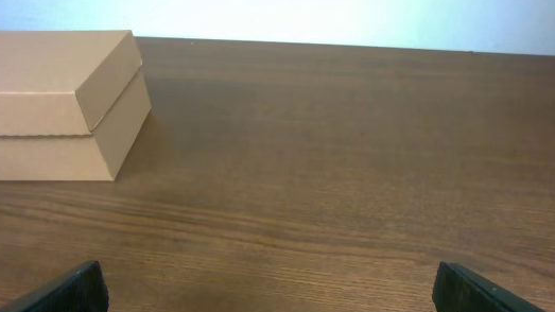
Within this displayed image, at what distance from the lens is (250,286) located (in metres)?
0.252

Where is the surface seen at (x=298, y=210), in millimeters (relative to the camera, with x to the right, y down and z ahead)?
(19, 48, 306)

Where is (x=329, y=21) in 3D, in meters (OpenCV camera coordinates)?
(0.086, -0.222, 0.568)

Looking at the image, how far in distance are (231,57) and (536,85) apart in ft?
1.463

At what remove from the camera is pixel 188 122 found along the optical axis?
16.13 inches

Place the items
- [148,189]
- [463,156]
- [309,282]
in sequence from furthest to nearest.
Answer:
[463,156] > [148,189] > [309,282]

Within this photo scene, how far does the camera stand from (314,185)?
1.086 feet

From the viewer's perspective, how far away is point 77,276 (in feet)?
0.266

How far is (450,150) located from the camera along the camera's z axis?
372 mm

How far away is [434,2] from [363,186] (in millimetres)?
371

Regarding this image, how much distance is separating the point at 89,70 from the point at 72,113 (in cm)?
4.4

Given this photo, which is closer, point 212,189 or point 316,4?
point 212,189

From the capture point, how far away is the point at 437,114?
427 millimetres

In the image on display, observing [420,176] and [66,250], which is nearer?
[66,250]

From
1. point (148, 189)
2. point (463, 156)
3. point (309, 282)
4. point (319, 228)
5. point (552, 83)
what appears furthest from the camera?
point (552, 83)

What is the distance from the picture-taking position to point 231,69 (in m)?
0.516

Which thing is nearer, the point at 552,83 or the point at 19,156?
the point at 19,156

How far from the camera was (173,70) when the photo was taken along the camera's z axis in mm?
512

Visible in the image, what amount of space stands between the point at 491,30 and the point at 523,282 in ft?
1.455

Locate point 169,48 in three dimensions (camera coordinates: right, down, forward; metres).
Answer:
(-0.182, -0.181, 0.574)

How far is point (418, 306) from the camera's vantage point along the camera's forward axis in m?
0.241

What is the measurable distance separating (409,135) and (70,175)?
35.8 cm

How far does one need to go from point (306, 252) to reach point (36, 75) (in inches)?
10.67
